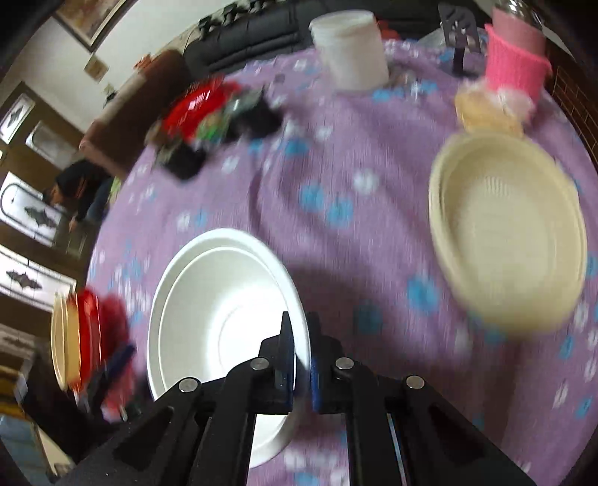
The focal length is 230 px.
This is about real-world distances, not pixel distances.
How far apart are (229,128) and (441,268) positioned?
11.66 inches

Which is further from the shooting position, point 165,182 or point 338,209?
point 165,182

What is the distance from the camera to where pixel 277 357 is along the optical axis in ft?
0.270

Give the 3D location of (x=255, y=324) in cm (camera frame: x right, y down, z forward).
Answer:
(-2.8, 4.6, 15.3)

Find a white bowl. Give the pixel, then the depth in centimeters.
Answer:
[224,318], 16.2 centimeters

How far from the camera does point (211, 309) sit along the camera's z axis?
16.3 centimetres

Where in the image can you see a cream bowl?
(508, 232)

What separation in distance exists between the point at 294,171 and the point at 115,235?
35.7 cm

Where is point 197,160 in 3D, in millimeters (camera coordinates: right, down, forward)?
(-137, -136, 276)

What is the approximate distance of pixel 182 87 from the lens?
1.096m

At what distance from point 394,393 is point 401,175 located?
0.545ft

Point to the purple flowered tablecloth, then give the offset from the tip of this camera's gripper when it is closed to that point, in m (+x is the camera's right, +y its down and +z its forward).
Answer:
(336, 243), offset (0.030, -0.048, 0.043)

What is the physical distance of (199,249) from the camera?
5.93 inches

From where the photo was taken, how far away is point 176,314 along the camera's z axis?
158mm

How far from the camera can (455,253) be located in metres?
0.101

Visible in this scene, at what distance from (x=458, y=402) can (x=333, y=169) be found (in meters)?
0.214

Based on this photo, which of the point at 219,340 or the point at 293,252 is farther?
the point at 293,252

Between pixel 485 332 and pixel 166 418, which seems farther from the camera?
pixel 485 332

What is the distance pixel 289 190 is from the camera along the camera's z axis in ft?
0.668

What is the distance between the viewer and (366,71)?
7.90 inches
